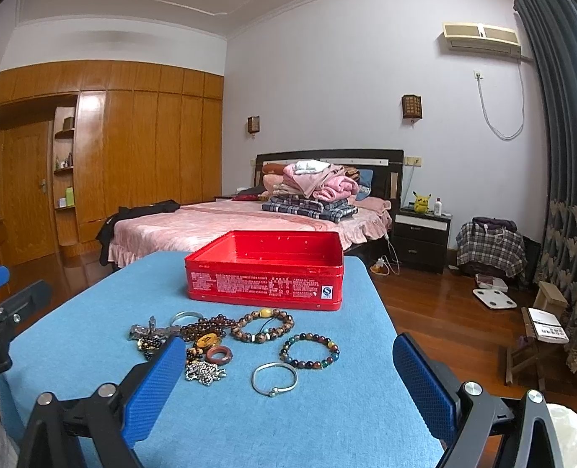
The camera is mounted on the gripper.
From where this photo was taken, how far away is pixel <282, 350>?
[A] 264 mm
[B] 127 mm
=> [A] 264 mm
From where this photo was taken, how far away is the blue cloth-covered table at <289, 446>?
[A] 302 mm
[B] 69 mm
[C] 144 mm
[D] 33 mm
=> [C] 144 mm
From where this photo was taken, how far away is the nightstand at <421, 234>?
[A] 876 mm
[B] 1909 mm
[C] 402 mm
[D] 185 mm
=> [B] 1909 mm
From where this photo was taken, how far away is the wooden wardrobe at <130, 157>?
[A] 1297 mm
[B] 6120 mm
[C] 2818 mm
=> [C] 2818 mm
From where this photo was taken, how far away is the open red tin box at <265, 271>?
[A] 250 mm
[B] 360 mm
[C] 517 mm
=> [B] 360 mm
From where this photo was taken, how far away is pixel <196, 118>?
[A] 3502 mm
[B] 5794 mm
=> [A] 3502 mm
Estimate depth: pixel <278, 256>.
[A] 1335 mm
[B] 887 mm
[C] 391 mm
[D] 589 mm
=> [D] 589 mm
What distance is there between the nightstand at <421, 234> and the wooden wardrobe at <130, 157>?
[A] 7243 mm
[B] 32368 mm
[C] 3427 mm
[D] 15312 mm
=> [C] 3427 mm
